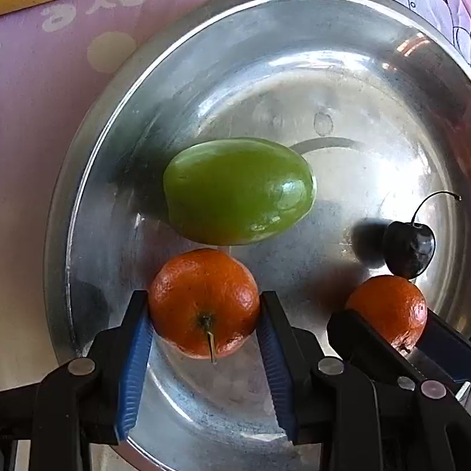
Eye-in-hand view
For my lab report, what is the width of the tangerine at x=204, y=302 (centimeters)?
Just about 3.7 cm.
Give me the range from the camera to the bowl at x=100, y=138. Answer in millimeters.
I'd estimate 99 mm.
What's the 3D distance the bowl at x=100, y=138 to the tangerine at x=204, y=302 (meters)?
approx 0.058 m
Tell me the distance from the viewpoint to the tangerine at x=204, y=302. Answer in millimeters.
I'd estimate 104 mm.
